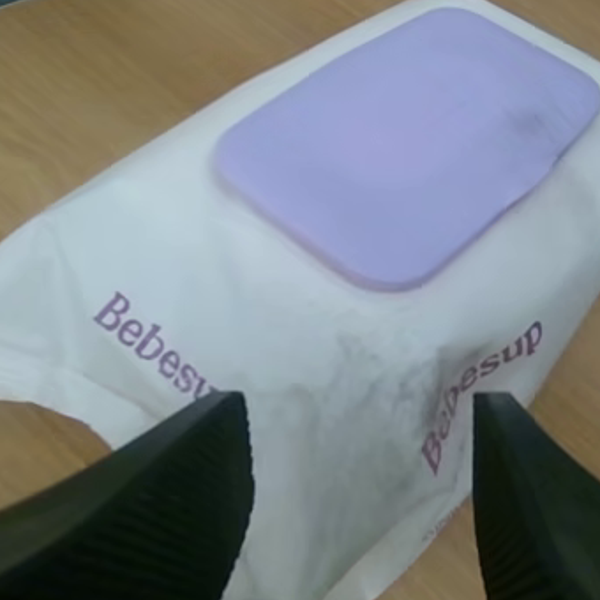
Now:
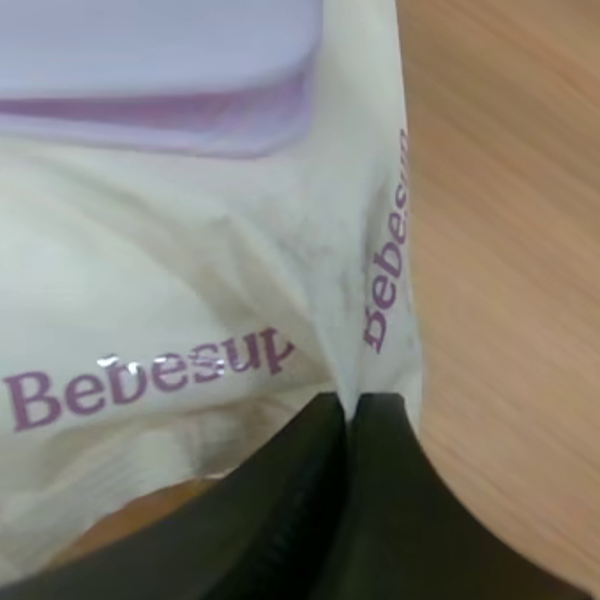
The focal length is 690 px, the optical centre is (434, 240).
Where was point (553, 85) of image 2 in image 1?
out of view
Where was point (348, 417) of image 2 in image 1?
on the gripper
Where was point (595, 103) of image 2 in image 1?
out of view
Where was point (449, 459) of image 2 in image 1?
out of view
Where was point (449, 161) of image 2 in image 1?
out of view
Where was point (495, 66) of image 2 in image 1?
out of view
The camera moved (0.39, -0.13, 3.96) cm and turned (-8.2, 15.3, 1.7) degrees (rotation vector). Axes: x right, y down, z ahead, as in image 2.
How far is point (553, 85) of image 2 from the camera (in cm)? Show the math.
In image 1: out of view, so can't triangulate
Depth ≈ 30.4 cm
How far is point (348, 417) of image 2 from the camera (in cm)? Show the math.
In image 1: it moves with the camera, so can't triangulate
Depth ≈ 11.1 cm
